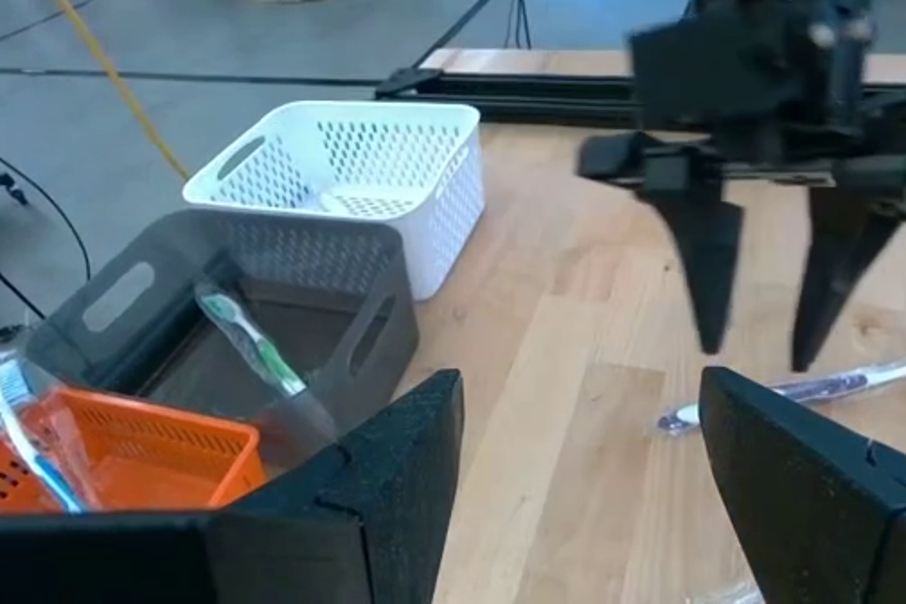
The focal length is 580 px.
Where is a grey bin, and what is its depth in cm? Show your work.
Pixel: (313, 270)
Opposite edges: (115, 258), (401, 375)
Span in the image = √((401 − 115)² + (375 − 258)²) = 309 px
Actual span ≈ 20.6 cm
Distance from the camera = focal length × actual span ÷ span in the image = 580 × 20.6 ÷ 309 = 38.7 cm
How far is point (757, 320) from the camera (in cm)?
37.6
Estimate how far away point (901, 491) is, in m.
0.061
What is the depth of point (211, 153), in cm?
248.0
